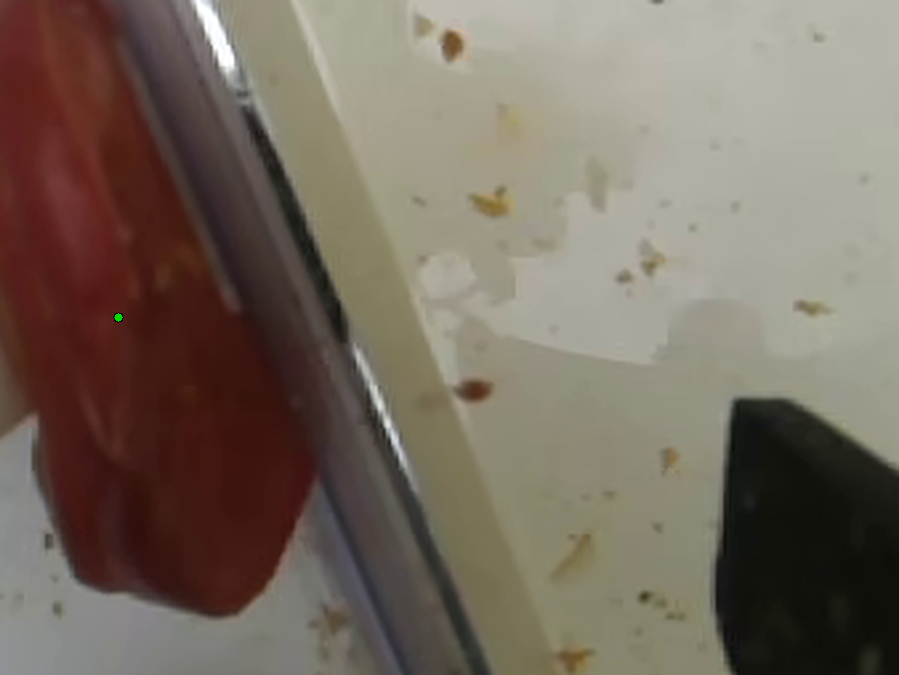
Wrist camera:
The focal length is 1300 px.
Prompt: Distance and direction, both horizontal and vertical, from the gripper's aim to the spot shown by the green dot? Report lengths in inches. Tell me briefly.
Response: Jog 1.0 in left and 0.1 in up.

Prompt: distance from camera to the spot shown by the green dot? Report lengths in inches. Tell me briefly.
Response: I'd say 5.8 in.

